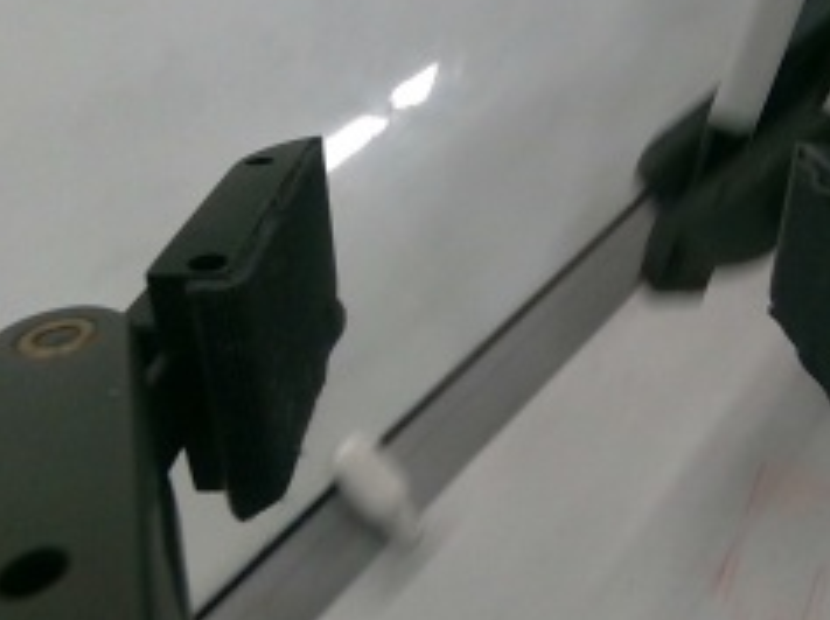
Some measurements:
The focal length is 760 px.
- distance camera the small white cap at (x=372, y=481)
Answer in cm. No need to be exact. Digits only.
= 20
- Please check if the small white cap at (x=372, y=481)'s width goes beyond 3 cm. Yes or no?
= no
